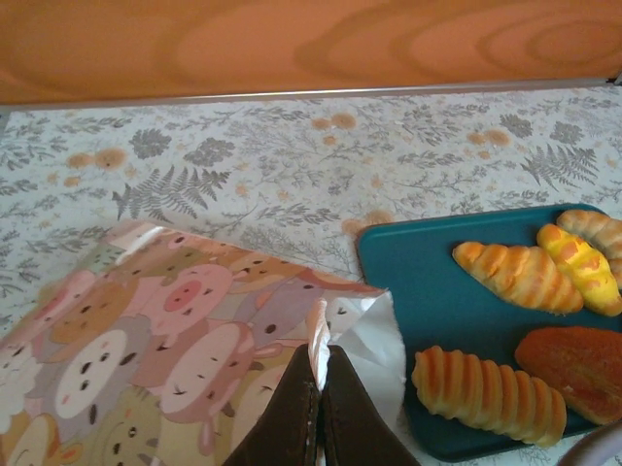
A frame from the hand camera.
The camera sees point (x=548, y=437) at a depth of 346 mm.
In camera coordinates, point (x=519, y=105) has a depth of 690 mm.
From the lens, the tray near (x=418, y=282) is about 460 mm away.
